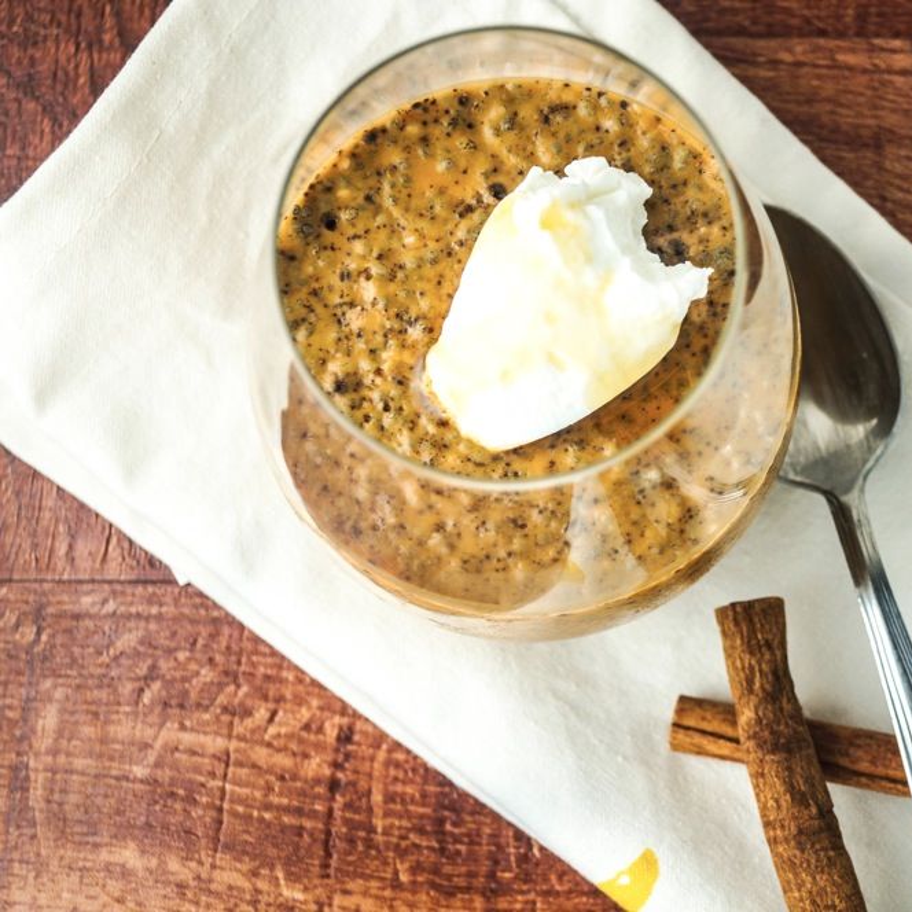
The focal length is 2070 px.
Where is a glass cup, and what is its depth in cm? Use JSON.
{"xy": [567, 514], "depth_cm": 30.9}
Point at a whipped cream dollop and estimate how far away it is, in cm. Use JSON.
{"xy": [556, 306], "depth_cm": 30.4}
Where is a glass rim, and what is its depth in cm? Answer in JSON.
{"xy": [632, 445], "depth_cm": 29.7}
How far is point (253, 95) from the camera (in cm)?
38.7
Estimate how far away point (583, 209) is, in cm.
30.8
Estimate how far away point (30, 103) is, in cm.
40.9
